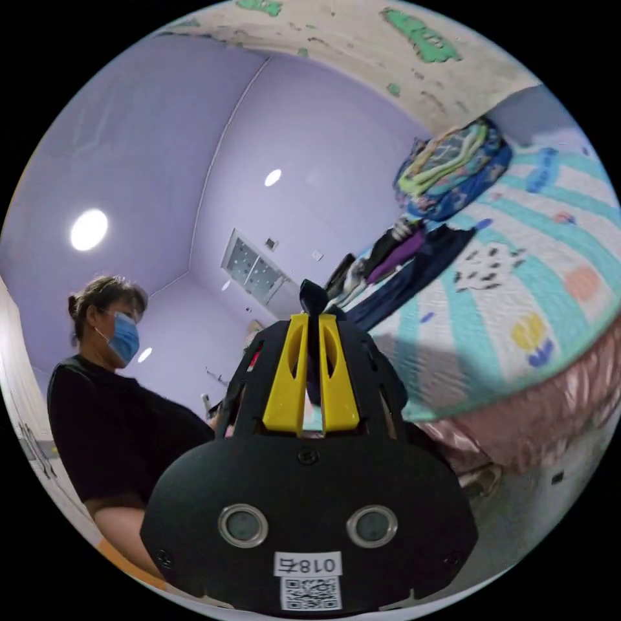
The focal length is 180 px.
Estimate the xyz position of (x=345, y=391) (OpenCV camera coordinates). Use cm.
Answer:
(1.5, 3.0, 7.1)

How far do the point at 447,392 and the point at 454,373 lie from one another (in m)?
0.029

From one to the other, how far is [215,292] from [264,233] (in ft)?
5.647

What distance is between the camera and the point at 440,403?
202 millimetres

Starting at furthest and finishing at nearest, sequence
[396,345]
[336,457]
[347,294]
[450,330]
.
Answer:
[347,294]
[396,345]
[450,330]
[336,457]

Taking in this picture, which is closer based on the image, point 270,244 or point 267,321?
point 270,244

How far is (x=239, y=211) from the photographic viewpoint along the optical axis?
190.9 centimetres

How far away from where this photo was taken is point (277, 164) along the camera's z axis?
55.57 inches

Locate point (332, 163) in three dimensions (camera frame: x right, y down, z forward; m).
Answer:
(0.203, -1.336, 1.261)

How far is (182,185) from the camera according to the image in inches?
60.37

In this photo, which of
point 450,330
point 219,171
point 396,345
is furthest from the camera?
point 219,171

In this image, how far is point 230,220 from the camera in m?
2.034

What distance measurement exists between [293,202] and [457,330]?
1853 millimetres

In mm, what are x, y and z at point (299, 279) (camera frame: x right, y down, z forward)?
(-118, -451, 2204)

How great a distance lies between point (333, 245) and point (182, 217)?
2.143m

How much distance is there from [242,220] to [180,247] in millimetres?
1347

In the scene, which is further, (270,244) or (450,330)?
(270,244)

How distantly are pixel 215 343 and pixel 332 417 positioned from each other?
10.639ft

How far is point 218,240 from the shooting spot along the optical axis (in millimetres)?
2318

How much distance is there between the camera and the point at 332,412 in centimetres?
6.3

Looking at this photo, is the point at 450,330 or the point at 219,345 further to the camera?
the point at 219,345

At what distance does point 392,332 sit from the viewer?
0.410m

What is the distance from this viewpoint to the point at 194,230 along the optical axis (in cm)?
239.7
